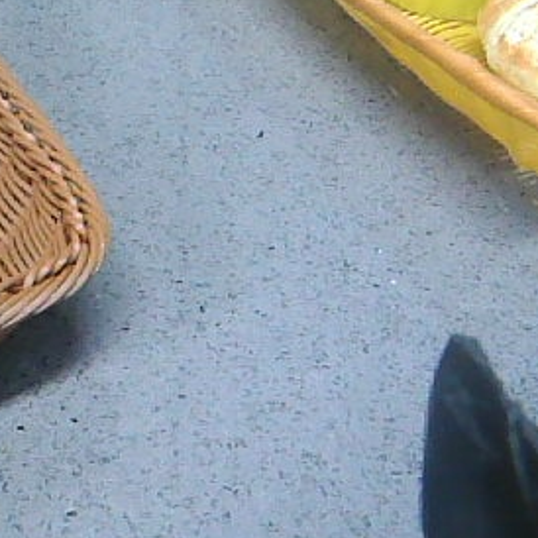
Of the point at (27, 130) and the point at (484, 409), the point at (27, 130) is lower.
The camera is three hundred ten millimetres above the work surface.
